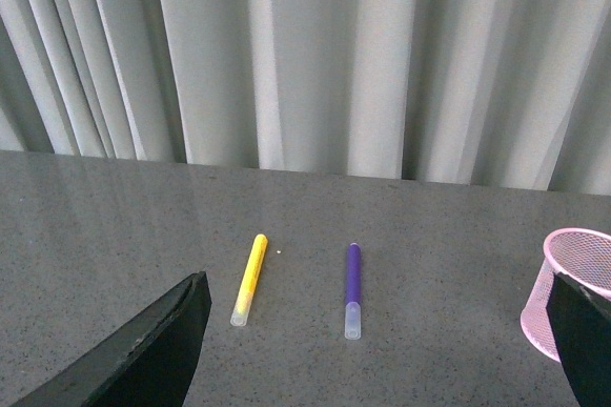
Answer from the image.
How much does the wrist need to advance for the fingertips to be even with the purple pen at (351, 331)? -> 21cm.
How far above or below the gripper's pointing line does the purple pen sit in the in-hand camera? -> Down 24cm.
